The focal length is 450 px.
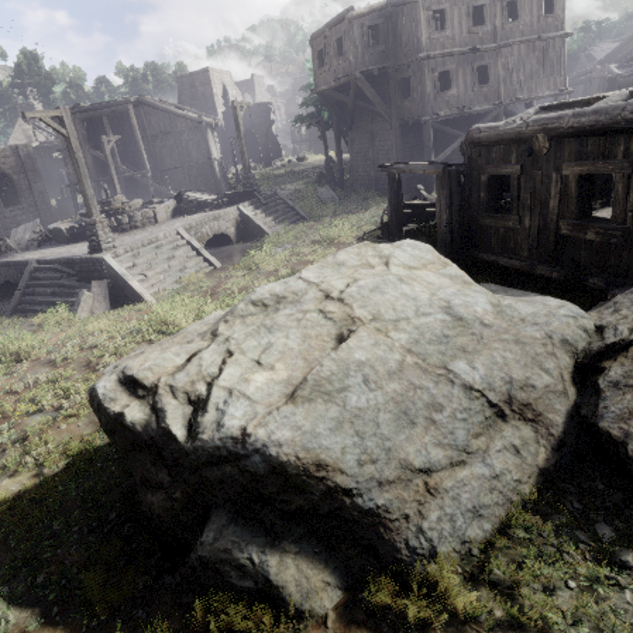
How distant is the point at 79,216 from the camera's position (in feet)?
72.7

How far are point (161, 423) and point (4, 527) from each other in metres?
3.08

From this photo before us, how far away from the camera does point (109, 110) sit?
33.7m

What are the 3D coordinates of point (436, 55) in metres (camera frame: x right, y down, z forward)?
(5.73, -12.75, 22.25)

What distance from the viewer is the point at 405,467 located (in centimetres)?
470

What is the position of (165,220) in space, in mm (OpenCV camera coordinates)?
(-7065, -4484, 20162)

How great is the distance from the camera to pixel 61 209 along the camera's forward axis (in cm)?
4400

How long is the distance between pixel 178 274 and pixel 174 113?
26307 mm

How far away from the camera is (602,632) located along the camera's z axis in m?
3.93

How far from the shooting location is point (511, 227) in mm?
10945

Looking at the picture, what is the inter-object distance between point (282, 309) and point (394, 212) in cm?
944

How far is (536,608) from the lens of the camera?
13.1 feet

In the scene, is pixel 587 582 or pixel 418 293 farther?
pixel 418 293

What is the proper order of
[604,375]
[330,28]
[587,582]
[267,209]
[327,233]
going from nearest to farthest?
[587,582]
[604,375]
[327,233]
[267,209]
[330,28]

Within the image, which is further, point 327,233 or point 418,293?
point 327,233

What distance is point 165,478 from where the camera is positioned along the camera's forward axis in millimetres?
4764

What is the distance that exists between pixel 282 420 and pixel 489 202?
919cm

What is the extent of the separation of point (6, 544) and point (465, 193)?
11792 millimetres

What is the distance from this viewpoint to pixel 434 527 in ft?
14.8

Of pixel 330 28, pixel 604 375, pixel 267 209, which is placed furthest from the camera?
pixel 330 28

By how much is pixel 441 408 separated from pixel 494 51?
81.5 feet

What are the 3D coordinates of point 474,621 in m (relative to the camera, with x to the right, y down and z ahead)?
(1.29, 2.54, 4.07)

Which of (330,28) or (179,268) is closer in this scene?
(179,268)
